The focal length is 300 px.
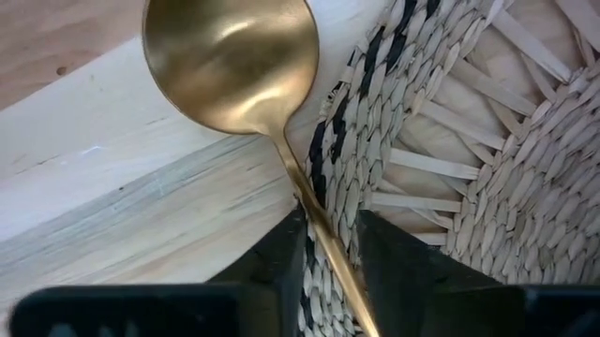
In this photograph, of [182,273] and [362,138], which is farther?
[182,273]

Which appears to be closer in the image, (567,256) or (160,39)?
(160,39)

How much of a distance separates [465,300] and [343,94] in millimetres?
73

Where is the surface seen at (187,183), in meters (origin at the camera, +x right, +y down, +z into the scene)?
(-0.044, 0.005, 0.116)

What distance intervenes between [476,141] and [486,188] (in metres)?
0.02

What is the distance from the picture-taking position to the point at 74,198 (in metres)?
0.12

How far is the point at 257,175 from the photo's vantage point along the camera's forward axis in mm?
114

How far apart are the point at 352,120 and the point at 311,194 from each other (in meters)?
0.03

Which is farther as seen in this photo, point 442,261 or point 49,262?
point 49,262

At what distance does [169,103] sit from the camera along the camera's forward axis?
0.351ft

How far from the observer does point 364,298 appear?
4.61 inches

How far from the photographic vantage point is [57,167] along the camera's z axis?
0.12 m

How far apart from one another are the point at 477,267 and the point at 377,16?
0.330 ft

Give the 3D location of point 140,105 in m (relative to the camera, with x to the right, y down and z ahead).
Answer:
(-0.058, -0.024, 0.108)

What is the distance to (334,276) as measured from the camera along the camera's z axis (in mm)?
116

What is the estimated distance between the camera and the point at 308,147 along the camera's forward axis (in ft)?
0.35

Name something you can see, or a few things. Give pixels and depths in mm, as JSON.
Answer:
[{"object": "small gold spoon", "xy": [230, 61], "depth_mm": 98}]

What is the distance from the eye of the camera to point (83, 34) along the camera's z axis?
101mm
